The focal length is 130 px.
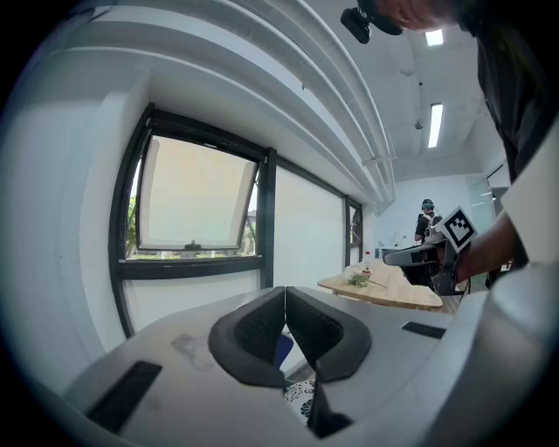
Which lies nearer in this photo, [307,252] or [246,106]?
[246,106]

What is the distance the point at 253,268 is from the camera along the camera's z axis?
0.834 meters

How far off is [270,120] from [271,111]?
6.0 cm

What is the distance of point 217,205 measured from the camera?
0.824 m

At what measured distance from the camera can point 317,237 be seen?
132.9cm

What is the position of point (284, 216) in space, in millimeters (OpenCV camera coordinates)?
(36, -45, 1041)

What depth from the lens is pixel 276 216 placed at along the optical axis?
988 millimetres

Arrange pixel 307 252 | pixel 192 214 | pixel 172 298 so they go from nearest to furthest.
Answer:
pixel 172 298 → pixel 192 214 → pixel 307 252

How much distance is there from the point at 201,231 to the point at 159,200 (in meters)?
0.313

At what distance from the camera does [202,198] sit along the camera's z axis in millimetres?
748

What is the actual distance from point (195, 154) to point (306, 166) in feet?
2.858

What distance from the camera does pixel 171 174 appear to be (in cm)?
60.2

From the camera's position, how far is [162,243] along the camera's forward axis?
2.014 ft

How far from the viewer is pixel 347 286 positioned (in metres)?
0.718

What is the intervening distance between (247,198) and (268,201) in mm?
186

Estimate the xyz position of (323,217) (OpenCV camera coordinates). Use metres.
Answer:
(0.485, -0.054, 1.415)

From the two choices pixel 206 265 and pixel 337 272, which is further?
pixel 337 272

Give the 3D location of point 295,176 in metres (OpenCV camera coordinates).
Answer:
(0.142, -0.411, 1.137)

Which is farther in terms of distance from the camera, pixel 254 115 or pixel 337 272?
pixel 337 272

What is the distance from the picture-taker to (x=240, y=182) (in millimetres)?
910

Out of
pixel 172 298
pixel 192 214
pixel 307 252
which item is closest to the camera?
pixel 172 298

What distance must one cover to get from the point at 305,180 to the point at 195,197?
95.1 centimetres

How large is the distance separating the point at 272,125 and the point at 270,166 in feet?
0.912
